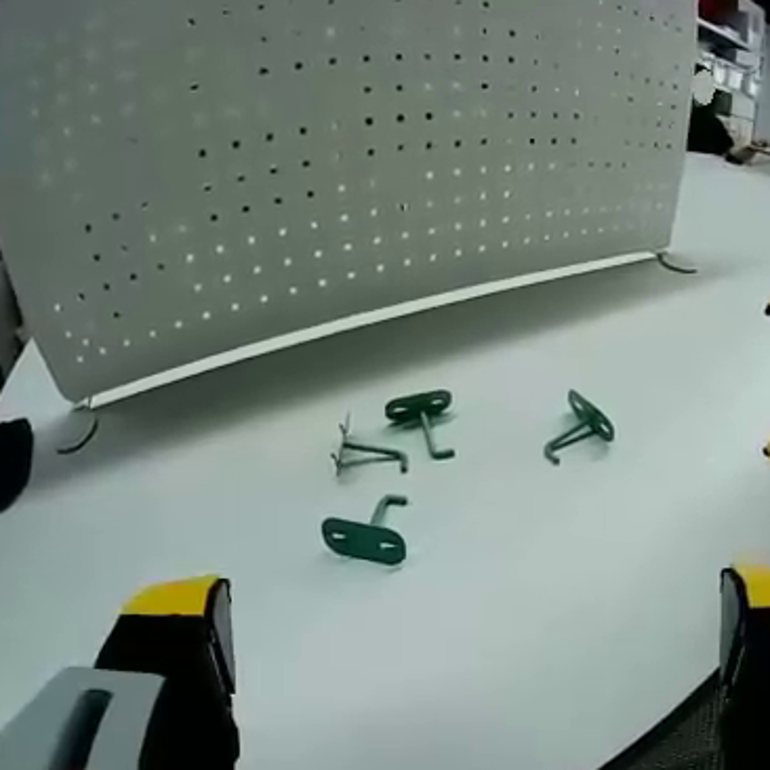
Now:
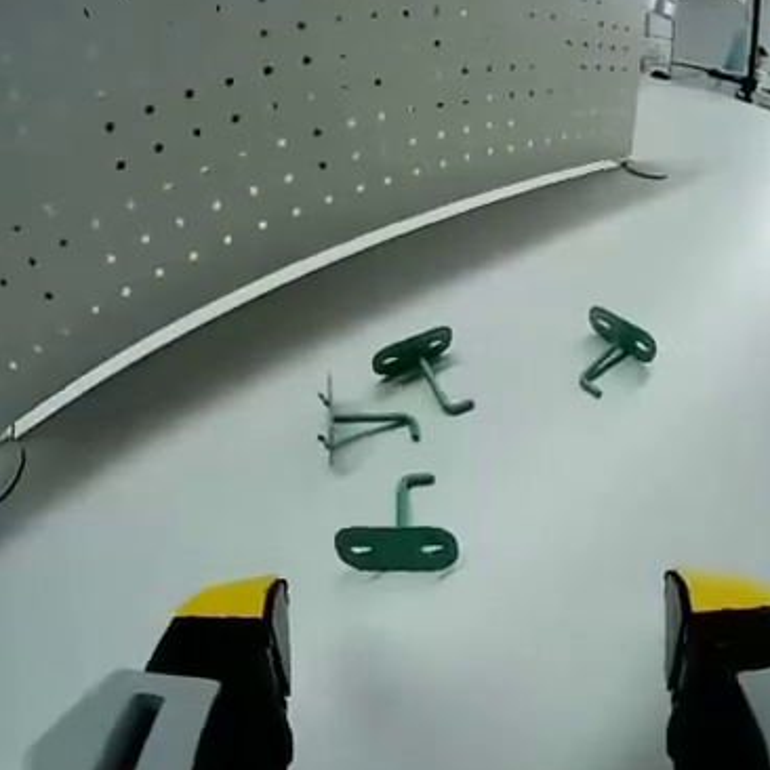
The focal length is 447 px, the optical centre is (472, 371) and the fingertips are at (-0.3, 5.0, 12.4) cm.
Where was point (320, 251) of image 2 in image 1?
[368, 311]
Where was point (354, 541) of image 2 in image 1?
[335, 529]
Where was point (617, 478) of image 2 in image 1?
[553, 529]
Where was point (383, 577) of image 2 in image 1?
[350, 561]
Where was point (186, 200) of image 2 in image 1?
[263, 254]
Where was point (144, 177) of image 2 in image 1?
[231, 230]
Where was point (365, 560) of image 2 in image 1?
[340, 545]
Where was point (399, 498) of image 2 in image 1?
[378, 509]
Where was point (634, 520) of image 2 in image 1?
[558, 562]
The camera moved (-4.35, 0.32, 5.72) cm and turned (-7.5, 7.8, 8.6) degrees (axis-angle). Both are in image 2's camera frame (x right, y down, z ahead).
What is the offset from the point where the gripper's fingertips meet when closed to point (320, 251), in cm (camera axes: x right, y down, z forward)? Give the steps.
Same point in image 1: (368, 311)
Lens distortion: too large to triangulate
Estimated depth ≈ 30.9 cm
Right of the camera ≈ -11.2 cm
Down from the camera ≈ -8.9 cm
Offset = (right, down, depth) - fingertips = (-11.2, -8.9, 30.9) - (-0.3, 5.0, 12.4) = (-10.9, -13.9, 18.5) cm
Is that point where the fingertips would close? no
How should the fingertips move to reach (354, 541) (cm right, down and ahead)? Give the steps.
Same point in image 1: (335, 529)
Lens distortion: significant, but it mostly cancels in the depth
Corrected for the turn = (335, 529) rotated by (7.5, -7.8, -8.6) degrees = (294, 495)
Shift in x = 294 - 354 = -60 px
Pixels from centre = 294 - 472 = -178 px
Depth = (focal length · move right - pixels from centre · move ahead) / shift = (447 · (-4.35) - (-178) · 5.72) / (-60) = (-1944.45 - (-1018.16)) / (-60) = -926.29 / (-60) = 15.4 cm
Right of the camera ≈ -4.4 cm
Down from the camera ≈ 6.3 cm
Offset = (right, down, depth) - fingertips = (-4.4, 6.3, 15.4) - (-0.3, 5.0, 12.4) = (-4.1, 1.3, 3.0) cm
Is that point where the fingertips would close? no
